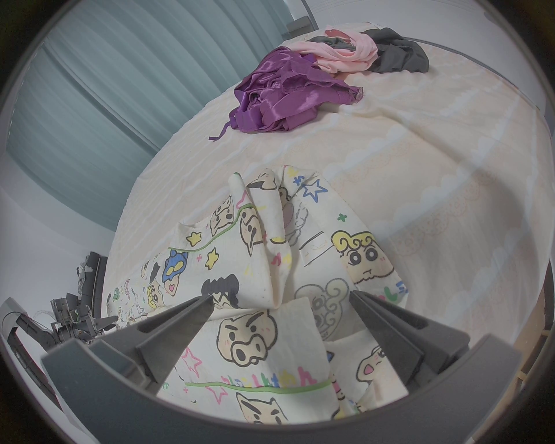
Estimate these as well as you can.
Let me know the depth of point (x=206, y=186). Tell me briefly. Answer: Maybe 9.3 in.
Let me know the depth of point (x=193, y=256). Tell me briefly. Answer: Maybe 6.3 in.
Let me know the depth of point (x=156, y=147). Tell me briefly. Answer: Maybe 44.1 in.
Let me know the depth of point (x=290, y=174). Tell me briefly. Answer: Maybe 6.1 in.
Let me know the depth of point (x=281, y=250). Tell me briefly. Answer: Maybe 4.4 in.
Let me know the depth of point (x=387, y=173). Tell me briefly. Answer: Maybe 4.4 in.
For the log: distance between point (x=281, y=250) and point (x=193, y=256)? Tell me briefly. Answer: Estimated: 4.4 in.
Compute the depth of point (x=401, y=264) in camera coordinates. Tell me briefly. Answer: Roughly 3.3 in.
